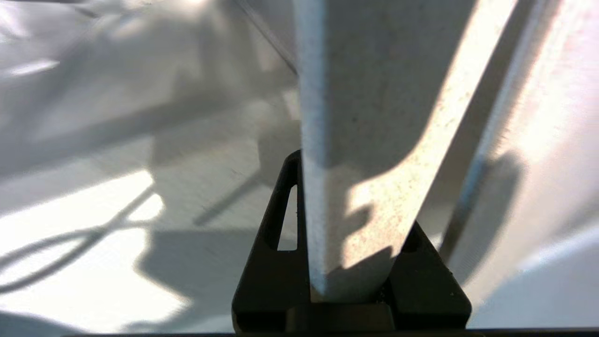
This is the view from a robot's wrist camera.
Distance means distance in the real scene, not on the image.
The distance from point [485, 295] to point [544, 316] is 45 mm.
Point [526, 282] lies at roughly 268 mm from the camera.
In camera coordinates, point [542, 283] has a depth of 266 mm.
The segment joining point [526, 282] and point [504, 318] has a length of 42 mm.
